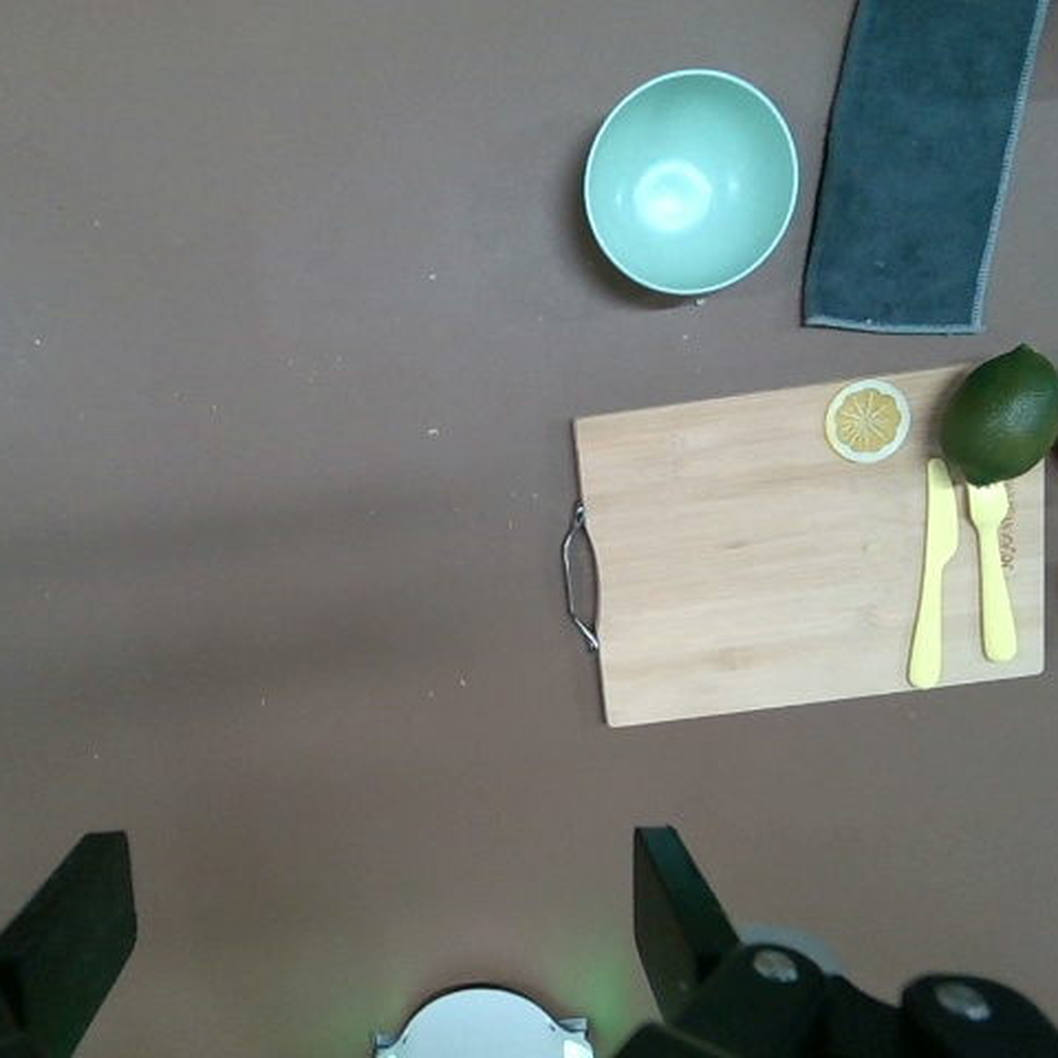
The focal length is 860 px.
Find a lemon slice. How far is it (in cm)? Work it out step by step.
Pixel: (869, 417)
Edge pixels: (825, 420), (909, 420)
Span in pixels = 909 − 825 = 84 px
True span ≈ 5.9 cm
Distance = focal length × true span ÷ span in pixels = 860 × 5.9 ÷ 84 = 60.4 cm
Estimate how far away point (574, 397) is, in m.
0.61
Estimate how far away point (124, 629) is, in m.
0.65
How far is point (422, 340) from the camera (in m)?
0.61
